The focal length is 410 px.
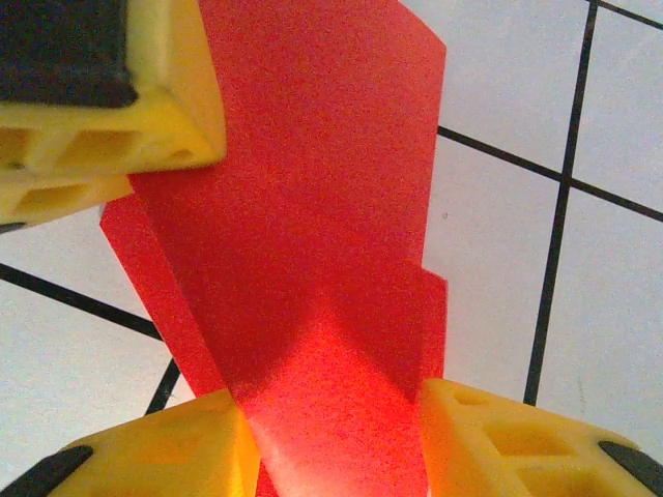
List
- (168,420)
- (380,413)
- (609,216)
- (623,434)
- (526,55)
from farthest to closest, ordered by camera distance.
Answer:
(526,55) > (609,216) > (623,434) > (380,413) > (168,420)

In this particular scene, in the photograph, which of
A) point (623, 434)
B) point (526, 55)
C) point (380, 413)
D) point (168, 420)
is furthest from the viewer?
point (526, 55)

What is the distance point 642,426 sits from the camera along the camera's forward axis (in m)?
0.124

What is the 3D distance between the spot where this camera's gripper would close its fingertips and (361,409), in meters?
0.009

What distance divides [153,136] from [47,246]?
89 mm

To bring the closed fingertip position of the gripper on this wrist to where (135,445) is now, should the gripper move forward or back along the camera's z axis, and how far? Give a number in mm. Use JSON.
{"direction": "back", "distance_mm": 26}

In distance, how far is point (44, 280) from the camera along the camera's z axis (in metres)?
0.115

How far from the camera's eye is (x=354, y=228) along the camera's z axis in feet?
0.406

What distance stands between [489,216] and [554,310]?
0.037 m

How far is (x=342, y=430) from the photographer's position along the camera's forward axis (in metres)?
0.097

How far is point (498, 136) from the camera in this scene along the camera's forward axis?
0.152 m

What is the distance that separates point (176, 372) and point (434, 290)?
7.9cm

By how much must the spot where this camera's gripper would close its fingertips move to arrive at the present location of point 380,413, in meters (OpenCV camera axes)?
(0.010, 0.006, 0.009)

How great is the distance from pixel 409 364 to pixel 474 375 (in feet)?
0.081

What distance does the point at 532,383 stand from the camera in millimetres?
123

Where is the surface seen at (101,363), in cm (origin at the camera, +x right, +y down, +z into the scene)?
(-6.2, 3.0, 11.0)

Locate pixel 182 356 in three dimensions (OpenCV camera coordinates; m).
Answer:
(-0.040, 0.028, 0.111)

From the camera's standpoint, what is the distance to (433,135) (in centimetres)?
14.8

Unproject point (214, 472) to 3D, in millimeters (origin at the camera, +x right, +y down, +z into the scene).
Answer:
(-18, 33, 61)

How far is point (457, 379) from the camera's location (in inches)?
4.75

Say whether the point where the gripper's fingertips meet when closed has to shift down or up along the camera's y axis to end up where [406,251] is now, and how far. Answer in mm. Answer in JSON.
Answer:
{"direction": "up", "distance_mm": 35}

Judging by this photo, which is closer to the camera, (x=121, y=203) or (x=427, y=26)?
(x=121, y=203)

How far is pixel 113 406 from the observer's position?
107 millimetres

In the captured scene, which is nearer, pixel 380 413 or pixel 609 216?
pixel 380 413

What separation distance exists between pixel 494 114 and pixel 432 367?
0.099 meters

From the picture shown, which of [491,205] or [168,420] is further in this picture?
[491,205]

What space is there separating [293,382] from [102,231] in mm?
75
